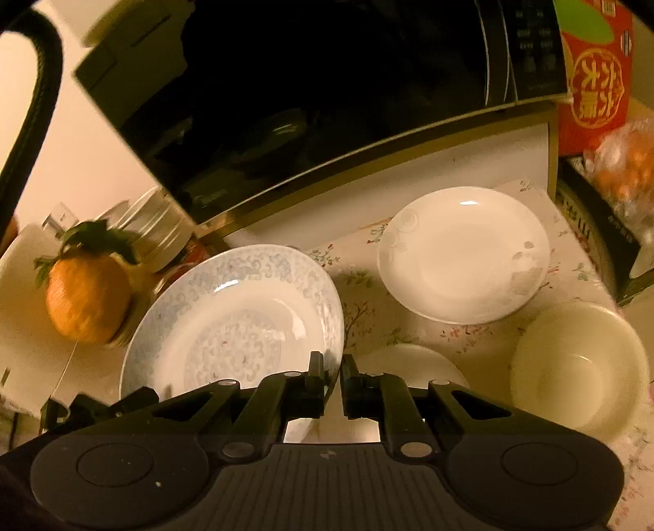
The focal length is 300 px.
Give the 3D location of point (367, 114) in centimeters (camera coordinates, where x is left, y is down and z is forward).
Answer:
(-3.4, -15.4, 23.7)

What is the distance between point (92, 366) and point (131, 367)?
7.73 inches

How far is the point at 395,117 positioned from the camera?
0.238 m

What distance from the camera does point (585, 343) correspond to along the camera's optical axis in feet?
0.572

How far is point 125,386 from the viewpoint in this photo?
6.68 inches

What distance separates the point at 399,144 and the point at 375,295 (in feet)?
0.583

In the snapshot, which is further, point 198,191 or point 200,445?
point 198,191

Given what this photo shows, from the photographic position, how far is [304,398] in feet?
0.309

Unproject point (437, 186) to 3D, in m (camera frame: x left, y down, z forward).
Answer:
(-0.135, -0.126, 0.348)

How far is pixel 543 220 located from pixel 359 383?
0.305m

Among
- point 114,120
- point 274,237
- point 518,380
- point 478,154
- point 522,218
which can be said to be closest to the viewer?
point 518,380

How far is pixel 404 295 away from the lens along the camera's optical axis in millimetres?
292

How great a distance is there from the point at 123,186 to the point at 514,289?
0.547 m

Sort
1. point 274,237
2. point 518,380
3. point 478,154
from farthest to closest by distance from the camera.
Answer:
1. point 274,237
2. point 478,154
3. point 518,380

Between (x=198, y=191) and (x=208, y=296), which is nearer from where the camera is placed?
(x=208, y=296)

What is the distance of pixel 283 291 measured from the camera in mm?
194

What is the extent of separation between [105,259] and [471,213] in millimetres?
393

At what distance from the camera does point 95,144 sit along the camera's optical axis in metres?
0.320

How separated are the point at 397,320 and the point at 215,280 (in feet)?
0.562

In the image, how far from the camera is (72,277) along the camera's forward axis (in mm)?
207

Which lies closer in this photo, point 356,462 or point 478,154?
point 356,462

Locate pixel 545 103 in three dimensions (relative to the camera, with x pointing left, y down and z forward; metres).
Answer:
(-0.274, -0.235, 0.256)

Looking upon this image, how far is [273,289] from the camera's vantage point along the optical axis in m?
0.197
